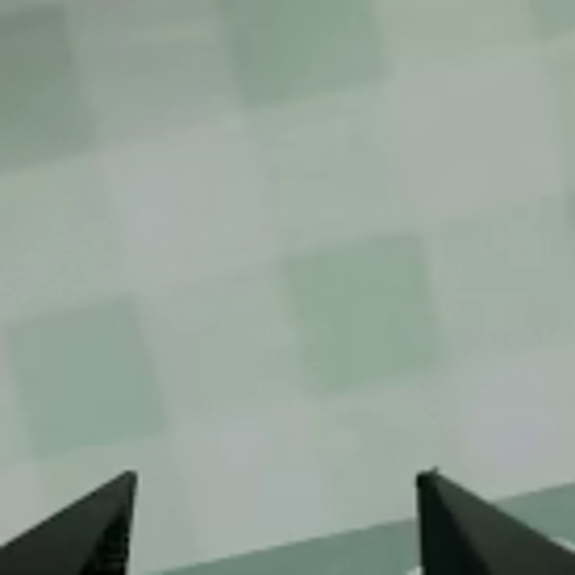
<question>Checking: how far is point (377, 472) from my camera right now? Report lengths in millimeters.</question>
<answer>274 mm</answer>
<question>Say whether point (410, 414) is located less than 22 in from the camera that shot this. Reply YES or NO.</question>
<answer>YES</answer>
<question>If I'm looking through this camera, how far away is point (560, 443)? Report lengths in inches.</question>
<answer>10.8 in</answer>
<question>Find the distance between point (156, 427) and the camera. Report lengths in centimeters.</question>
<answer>27.3 cm</answer>
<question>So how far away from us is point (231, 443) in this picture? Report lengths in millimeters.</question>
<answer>273 mm</answer>
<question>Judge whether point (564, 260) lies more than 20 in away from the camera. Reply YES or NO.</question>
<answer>NO</answer>
